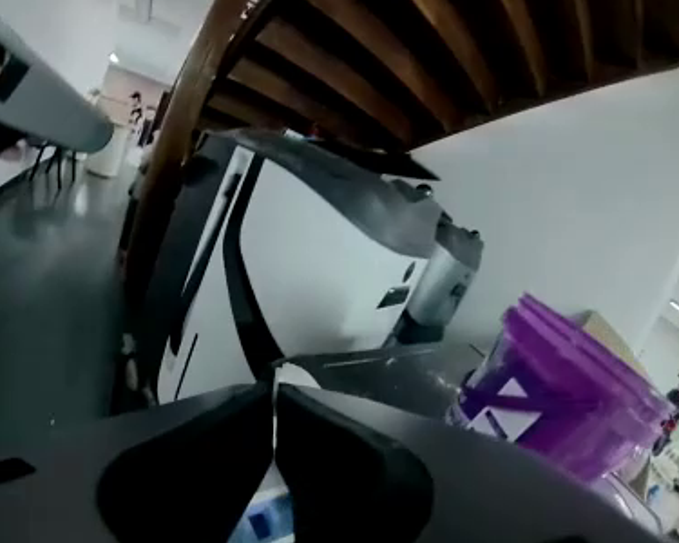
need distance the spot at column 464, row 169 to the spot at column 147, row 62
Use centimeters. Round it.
476 centimeters or so.
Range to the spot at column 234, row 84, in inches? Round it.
44 inches or so.
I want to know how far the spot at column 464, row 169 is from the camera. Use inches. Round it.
59 inches, roughly.
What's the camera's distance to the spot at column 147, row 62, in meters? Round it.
About 2.91 meters from the camera.
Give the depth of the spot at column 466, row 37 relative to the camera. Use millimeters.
The camera is 925 millimeters from the spot at column 466, row 37.
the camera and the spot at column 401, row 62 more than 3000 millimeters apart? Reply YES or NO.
NO.
